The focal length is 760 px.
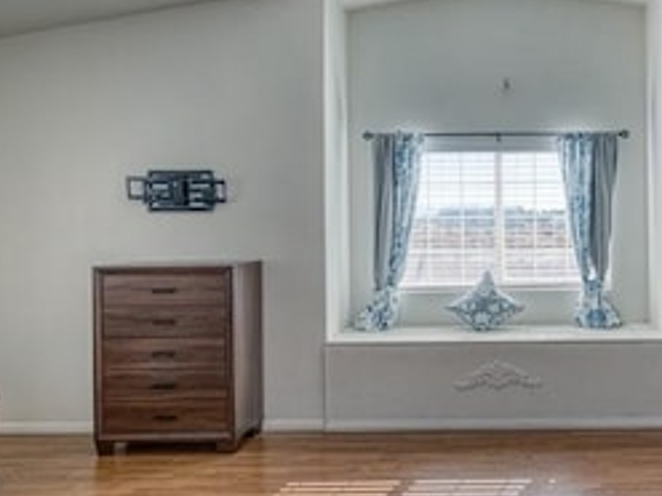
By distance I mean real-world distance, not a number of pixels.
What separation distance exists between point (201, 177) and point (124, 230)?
2.10 feet

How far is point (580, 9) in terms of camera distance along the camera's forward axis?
5248 mm

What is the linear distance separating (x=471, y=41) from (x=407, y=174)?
109 cm

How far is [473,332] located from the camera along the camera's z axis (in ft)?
17.1

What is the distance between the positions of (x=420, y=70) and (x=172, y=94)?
168 centimetres

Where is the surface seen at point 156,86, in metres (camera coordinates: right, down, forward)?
(-1.09, -1.08, 5.43)

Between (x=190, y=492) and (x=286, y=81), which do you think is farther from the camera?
(x=286, y=81)

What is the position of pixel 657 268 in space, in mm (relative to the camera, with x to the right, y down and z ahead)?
(2254, 144, 4905)

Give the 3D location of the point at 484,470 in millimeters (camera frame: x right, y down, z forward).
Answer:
(848, 1209, 4093)

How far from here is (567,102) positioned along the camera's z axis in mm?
5271

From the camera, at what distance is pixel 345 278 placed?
5.56m

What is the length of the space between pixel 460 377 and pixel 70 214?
2.80 m

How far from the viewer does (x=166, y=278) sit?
16.1 feet

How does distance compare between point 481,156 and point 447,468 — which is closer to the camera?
point 447,468

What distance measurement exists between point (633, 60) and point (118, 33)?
3.55m

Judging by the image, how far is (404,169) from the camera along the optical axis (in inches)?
215

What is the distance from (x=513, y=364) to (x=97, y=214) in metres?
2.93

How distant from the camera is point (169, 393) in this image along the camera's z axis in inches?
195

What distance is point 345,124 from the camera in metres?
5.62

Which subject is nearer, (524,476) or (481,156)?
(524,476)

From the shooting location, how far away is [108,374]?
5.03 m
